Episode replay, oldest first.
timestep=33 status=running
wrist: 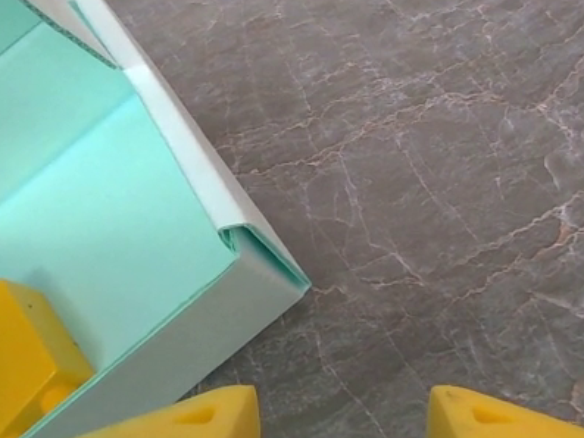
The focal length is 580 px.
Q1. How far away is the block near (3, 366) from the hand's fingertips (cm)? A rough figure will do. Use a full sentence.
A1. Measured at the fingertips, my distance to the block near (3, 366) is 11cm.

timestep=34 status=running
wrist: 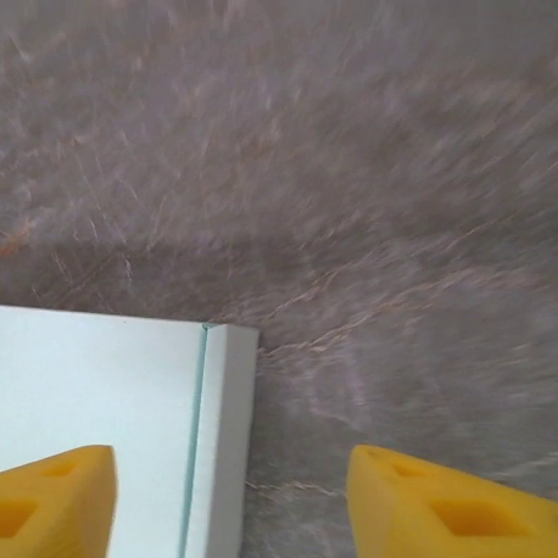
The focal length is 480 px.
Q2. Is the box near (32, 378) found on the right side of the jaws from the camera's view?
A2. No

